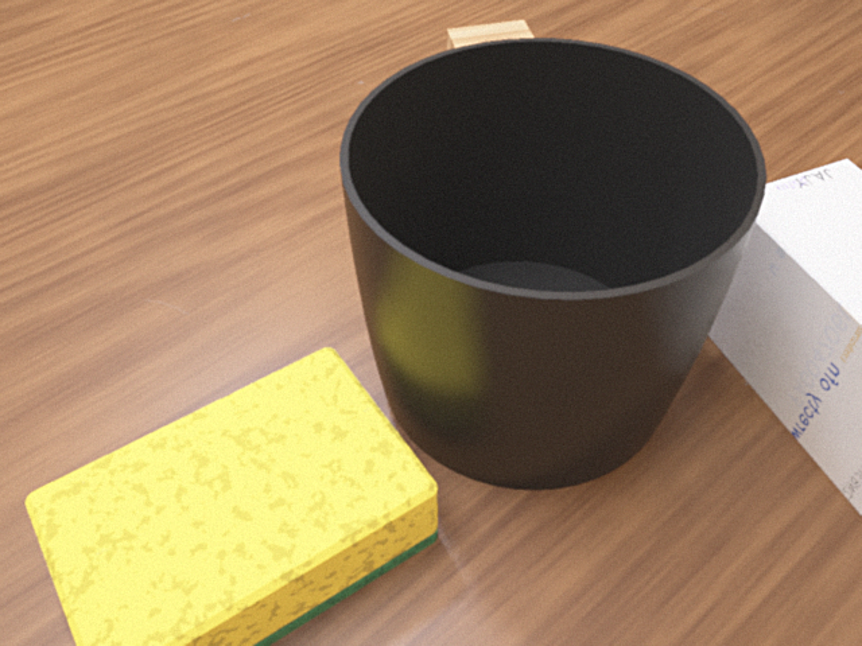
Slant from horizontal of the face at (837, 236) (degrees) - 0°
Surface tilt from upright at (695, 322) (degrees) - 1°
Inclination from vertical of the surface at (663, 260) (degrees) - 5°
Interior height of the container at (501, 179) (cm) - 10 centimetres
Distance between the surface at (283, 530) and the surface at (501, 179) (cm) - 16 centimetres
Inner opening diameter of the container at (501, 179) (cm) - 12 centimetres
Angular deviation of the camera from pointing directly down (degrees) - 41°
